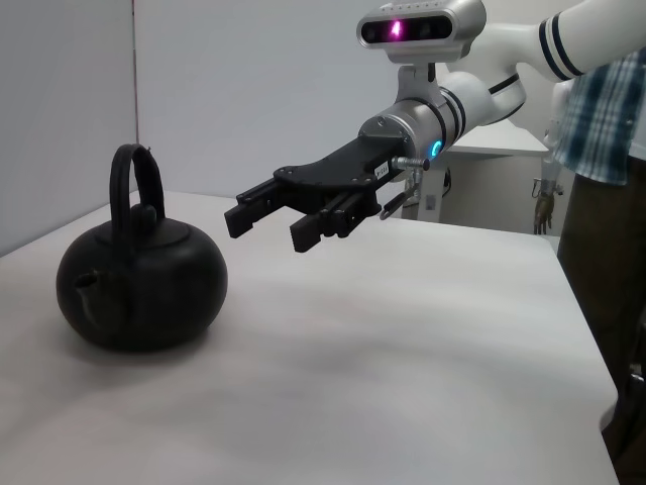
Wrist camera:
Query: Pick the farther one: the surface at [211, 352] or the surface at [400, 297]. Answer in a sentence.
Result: The surface at [400, 297] is further.
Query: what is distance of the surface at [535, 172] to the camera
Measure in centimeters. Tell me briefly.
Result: Approximately 249.0cm.
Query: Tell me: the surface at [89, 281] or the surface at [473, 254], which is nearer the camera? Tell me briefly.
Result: The surface at [89, 281], by the look of it.
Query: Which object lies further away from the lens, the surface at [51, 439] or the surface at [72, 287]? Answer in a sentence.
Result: The farther one is the surface at [72, 287].
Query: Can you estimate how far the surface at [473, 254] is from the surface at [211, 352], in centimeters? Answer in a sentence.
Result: I get 39.1cm.
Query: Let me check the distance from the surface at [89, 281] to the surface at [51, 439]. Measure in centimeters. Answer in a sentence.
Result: It comes to 10.1cm.
